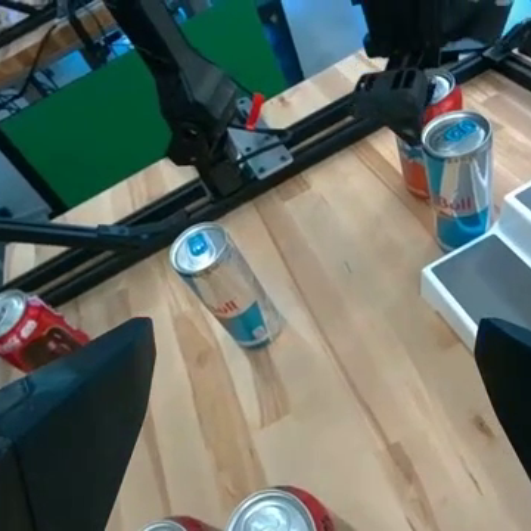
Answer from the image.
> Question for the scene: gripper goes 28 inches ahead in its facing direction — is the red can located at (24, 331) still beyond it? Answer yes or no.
No.
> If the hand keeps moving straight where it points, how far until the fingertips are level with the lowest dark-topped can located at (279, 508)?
Approximately 4.1 inches.
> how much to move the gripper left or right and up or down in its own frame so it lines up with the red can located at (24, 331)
Left by 9.8 inches, down by 6.2 inches.
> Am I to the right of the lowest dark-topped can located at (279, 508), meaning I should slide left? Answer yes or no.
Yes.
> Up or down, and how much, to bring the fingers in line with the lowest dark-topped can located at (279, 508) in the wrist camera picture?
Down by 6.4 inches.
